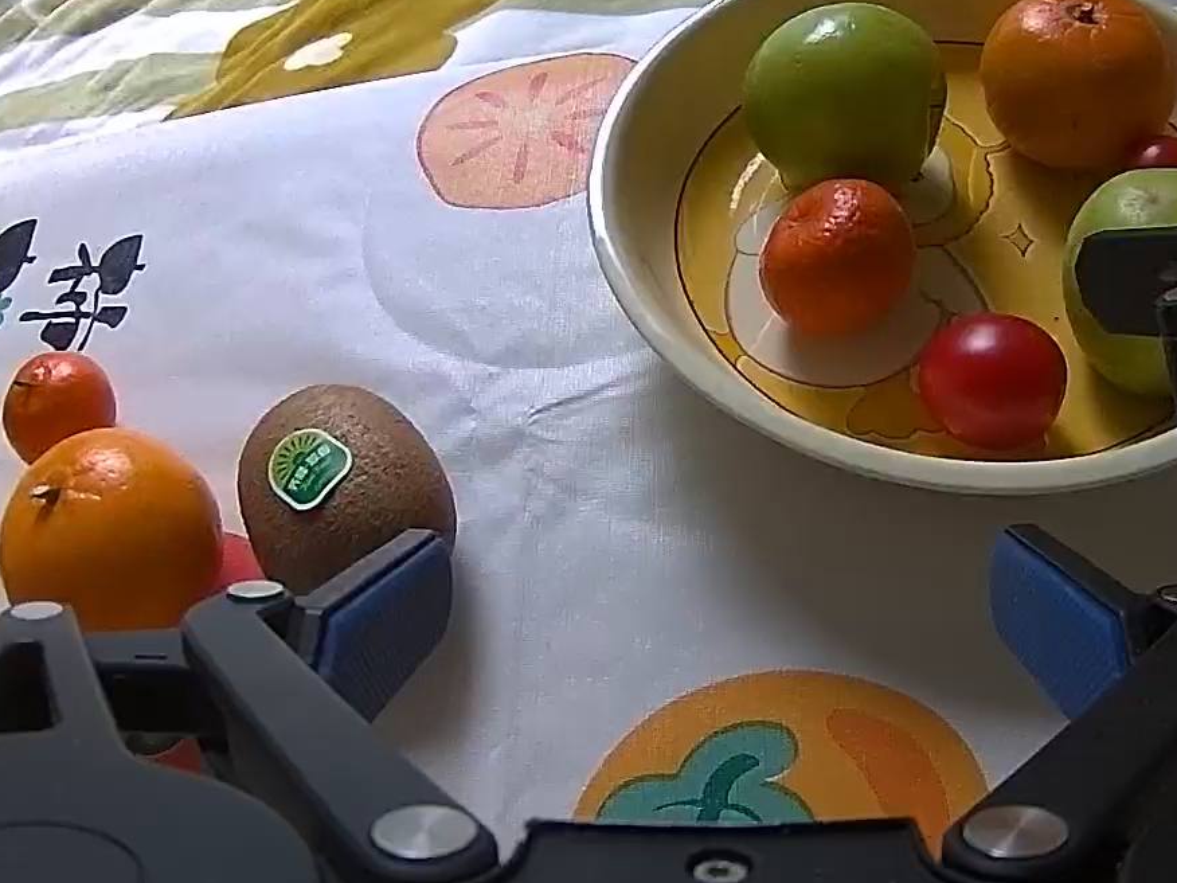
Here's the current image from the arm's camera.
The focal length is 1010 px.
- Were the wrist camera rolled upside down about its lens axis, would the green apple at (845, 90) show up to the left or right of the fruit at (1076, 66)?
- Right.
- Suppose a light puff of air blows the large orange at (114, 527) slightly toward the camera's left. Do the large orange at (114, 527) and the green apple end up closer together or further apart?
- Further apart.
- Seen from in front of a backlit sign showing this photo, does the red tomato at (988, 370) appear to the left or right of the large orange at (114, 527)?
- Right.
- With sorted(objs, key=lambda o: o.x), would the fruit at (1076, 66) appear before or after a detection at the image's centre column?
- After.
